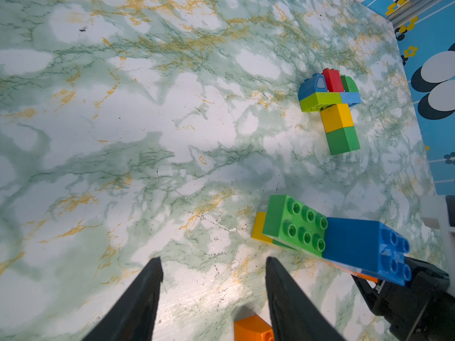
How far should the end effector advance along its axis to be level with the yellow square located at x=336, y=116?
about 255 millimeters
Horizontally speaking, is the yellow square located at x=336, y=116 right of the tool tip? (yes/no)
yes
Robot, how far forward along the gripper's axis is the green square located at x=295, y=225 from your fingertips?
about 45 millimeters
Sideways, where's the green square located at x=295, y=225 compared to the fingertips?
right: 64 millimeters
